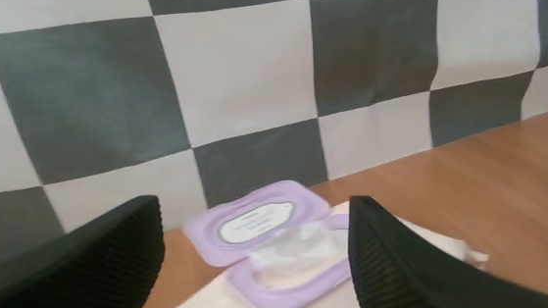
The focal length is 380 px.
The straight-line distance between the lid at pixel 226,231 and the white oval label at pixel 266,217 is 0.03 metres.
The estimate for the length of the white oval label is 0.06 metres.
